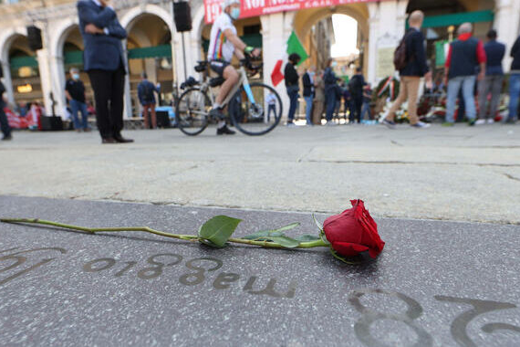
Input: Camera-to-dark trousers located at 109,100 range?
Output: Roughly 4.99 m
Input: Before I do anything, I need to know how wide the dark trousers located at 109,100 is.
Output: Roughly 0.34 m
